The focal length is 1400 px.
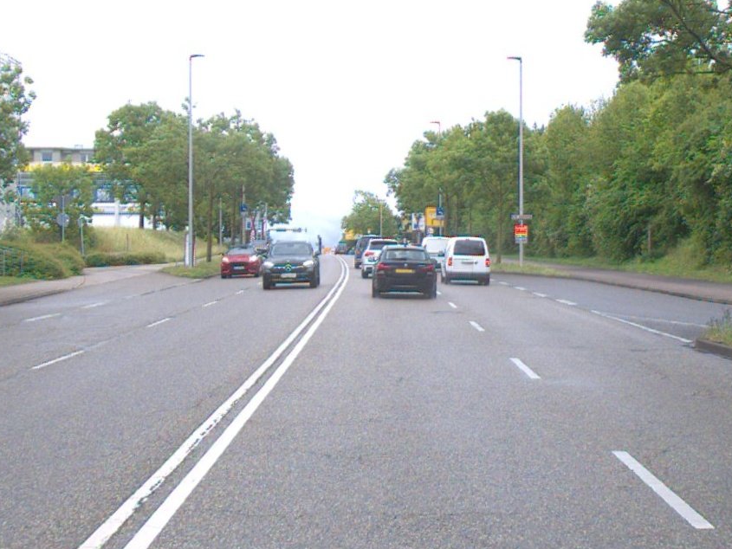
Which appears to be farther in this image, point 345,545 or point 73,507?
point 73,507

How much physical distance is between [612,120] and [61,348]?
2121 inches

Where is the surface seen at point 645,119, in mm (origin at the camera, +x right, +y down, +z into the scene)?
(13040, -6890, 64576)

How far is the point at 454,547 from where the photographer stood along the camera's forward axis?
289 inches

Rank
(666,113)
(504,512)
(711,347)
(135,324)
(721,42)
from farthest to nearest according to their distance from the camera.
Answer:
1. (666,113)
2. (135,324)
3. (711,347)
4. (721,42)
5. (504,512)

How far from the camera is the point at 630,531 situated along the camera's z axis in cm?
761

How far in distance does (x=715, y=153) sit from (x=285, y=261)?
15.6 metres

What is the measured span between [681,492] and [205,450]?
12.2 ft

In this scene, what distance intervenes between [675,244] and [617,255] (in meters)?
6.59

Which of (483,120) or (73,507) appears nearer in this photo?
(73,507)

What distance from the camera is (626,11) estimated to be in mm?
21288

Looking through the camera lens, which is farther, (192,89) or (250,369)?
(192,89)

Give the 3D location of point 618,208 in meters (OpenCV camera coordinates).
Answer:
(12.35, -3.10, 67.90)

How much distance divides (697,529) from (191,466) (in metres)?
3.88

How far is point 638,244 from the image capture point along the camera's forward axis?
224 ft

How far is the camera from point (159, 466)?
10020mm

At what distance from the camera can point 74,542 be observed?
298 inches

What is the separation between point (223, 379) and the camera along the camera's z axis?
54.6 feet

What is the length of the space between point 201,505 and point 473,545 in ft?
6.34

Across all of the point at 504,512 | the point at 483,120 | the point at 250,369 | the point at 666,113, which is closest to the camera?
the point at 504,512

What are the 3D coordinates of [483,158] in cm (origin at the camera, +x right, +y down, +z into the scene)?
(617, -581, 7262)

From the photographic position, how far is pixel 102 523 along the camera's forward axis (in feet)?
26.2

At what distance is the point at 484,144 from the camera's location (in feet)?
240
